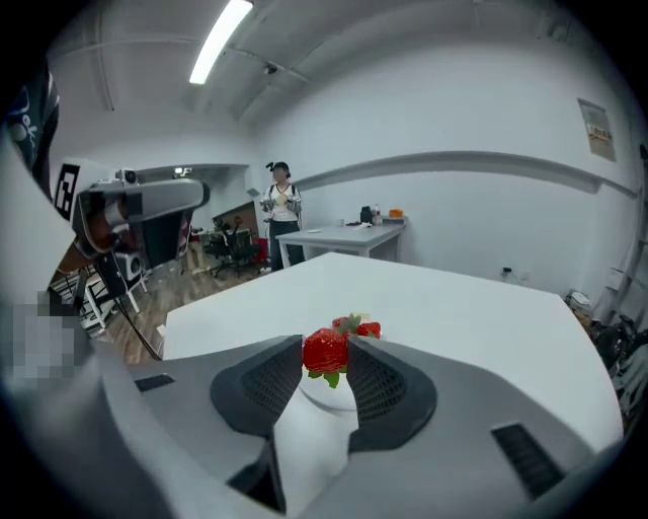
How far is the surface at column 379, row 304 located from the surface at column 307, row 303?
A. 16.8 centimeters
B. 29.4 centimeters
A. 16.8 centimeters
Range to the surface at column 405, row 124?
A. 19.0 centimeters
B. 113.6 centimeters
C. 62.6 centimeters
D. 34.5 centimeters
B. 113.6 centimeters
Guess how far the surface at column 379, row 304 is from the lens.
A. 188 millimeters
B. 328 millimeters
B. 328 millimeters
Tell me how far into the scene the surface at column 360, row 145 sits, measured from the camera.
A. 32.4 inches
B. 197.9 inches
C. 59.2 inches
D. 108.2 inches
C. 59.2 inches
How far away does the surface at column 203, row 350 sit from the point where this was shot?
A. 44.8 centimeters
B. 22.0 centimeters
B. 22.0 centimeters
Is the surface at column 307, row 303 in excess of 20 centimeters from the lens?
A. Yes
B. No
A. Yes
